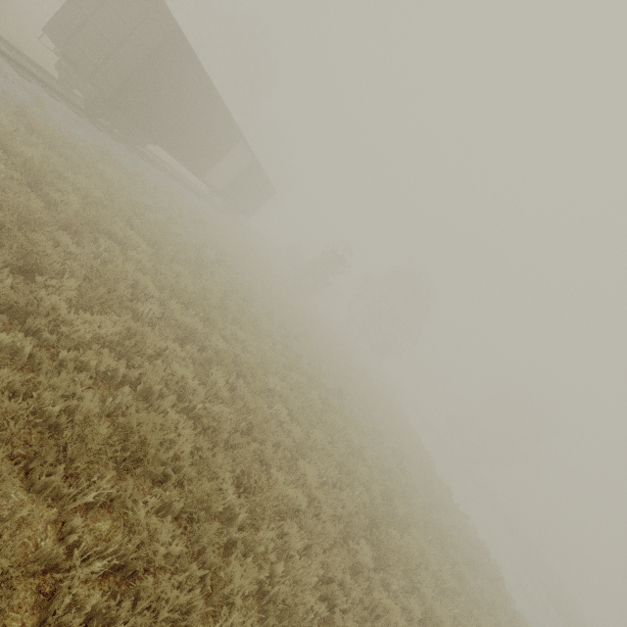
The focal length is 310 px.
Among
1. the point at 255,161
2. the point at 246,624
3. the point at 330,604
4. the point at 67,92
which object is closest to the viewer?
the point at 246,624

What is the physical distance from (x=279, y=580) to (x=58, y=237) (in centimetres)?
675

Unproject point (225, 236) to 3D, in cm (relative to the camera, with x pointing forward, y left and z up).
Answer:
(2008, 562, 493)

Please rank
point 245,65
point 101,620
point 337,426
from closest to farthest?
point 101,620
point 337,426
point 245,65

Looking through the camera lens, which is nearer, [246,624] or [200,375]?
[246,624]

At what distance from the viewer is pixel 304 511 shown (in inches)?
241

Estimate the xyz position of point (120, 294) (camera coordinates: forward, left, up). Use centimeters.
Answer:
(566, 347, 34)

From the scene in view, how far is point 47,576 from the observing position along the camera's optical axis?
2.73 meters

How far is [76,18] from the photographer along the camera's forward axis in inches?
434

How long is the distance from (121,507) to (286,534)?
3.09 meters

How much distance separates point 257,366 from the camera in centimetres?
912

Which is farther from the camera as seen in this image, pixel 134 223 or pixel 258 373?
pixel 134 223

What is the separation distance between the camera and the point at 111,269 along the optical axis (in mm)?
5895

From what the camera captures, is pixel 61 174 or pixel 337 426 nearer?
pixel 61 174

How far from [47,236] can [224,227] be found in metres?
19.3

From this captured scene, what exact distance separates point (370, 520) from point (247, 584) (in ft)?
16.7

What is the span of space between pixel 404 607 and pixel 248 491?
4.73m

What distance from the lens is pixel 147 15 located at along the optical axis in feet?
35.4

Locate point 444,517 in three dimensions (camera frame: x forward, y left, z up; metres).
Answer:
(14.05, -5.86, -9.15)

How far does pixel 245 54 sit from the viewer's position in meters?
33.6
